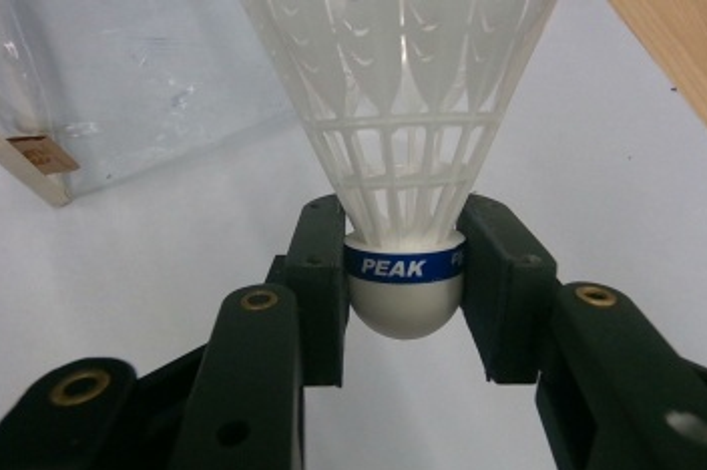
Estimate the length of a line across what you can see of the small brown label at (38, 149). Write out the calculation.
Physical span: about 2.8 cm
Opposite edges: (24, 136), (65, 172)
Span in the image = sqrt((65 - 24)^2 + (172 - 136)^2) = 55 px
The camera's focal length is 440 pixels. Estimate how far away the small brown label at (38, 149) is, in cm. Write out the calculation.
Distance = focal length * physical span / span in the image = 440 * 2.8 / 55 = 22.4 cm
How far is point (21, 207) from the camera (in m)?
0.259
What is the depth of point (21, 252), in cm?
25.2
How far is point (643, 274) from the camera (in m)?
0.240
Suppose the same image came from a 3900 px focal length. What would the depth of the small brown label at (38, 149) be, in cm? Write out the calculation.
Distance = focal length * physical span / span in the image = 3900 * 2.8 / 55 = 198.5 cm
